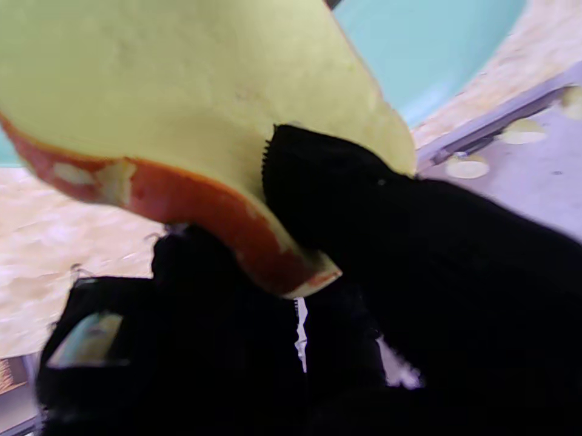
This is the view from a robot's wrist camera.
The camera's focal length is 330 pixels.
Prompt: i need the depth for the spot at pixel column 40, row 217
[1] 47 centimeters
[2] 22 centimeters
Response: [2] 22 centimeters

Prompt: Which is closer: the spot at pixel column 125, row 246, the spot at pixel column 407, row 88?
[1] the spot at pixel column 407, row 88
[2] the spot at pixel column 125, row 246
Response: [1] the spot at pixel column 407, row 88

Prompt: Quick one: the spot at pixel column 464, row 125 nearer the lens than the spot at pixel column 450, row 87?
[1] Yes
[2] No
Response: [2] No

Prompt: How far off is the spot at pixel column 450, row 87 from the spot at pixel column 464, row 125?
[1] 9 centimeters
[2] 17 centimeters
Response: [2] 17 centimeters

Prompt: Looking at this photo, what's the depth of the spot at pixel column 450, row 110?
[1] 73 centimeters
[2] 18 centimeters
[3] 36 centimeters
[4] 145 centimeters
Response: [3] 36 centimeters

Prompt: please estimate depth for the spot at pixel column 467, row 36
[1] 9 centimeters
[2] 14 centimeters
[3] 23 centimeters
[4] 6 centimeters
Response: [3] 23 centimeters

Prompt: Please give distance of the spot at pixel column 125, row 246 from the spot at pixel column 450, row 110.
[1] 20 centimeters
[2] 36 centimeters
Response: [2] 36 centimeters

